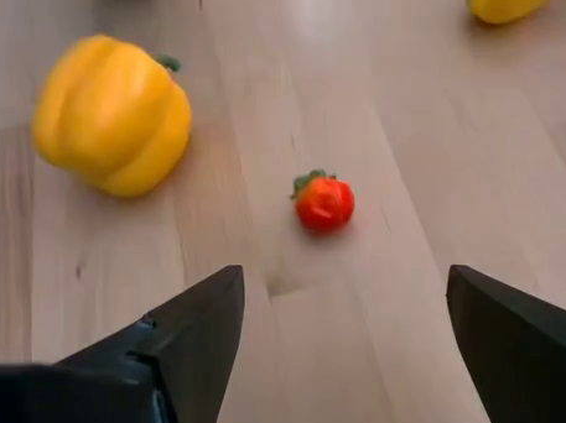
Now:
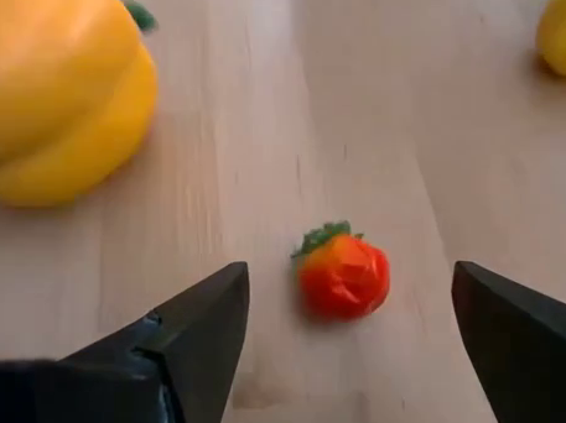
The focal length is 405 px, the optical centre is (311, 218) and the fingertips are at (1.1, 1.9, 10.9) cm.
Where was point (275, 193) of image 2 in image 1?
[277, 160]
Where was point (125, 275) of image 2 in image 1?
[193, 230]
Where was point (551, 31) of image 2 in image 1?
out of view
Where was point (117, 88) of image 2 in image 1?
[165, 114]
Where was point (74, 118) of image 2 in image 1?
[146, 139]
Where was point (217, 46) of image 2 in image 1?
[225, 66]
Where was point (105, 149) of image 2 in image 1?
[165, 155]
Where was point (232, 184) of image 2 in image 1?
[248, 161]
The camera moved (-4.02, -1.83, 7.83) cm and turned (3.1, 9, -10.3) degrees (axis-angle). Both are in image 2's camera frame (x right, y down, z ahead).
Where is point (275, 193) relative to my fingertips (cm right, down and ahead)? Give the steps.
Same point in image 1: (277, 160)
Lens distortion: small
Without the rotation = (277, 160) rotated by (-3.1, -9, 10.3) degrees = (222, 170)
Parallax in x = 222 − 275 = -53 px
Pixels from centre = 222 − 311 = -89 px
Depth = (focal length × move right − pixels from centre × move ahead) ÷ parallax = (405 × (-4.02) − (-89) × 7.83) ÷ (-53) = (-1628.1 − (-696.87)) ÷ (-53) = -931.23 ÷ (-53) = 17.6 cm
Right of the camera = (x − centre x) × depth ÷ focal length = (275 − 311) × 17.6 ÷ 405 = -1.6 cm
Down from the camera = (y − centre y) × depth ÷ focal length = (193 − 218) × 17.6 ÷ 405 = -1.1 cm
From the fingertips = (right, down, depth) − fingertips = (-1.6, -1.1, 17.6) − (1.1, 1.9, 10.9) = (-2.7, -3.0, 6.7) cm
If I closed now, would that point be between the fingertips? no
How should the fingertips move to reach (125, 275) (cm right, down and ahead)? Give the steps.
Same point in image 1: (193, 230)
Lens distortion: small
Without the rotation = (193, 230) rotated by (-3.1, -9, 10.3) degrees = (118, 225)
Parallax in y = 225 − 275 = -50 px
Pixels from centre = 225 − 218 = 7 px
Depth = (focal length × move down − pixels from centre × move ahead) ÷ parallax = (405 × (-1.83) − 7 × 7.83) ÷ (-50) = (-741.15 − 54.81) ÷ (-50) = -795.96 ÷ (-50) = 15.9 cm
Right of the camera = (x − centre x) × depth ÷ focal length = (125 − 311) × 15.9 ÷ 405 = -7.3 cm
Down from the camera = (y − centre y) × depth ÷ focal length = (275 − 218) × 15.9 ÷ 405 = 2.2 cm
From the fingertips = (right, down, depth) − fingertips = (-7.3, 2.2, 15.9) − (1.1, 1.9, 10.9) = (-8.4, 0.3, 5.0) cm
If I closed now, would that point be between the fingertips? no
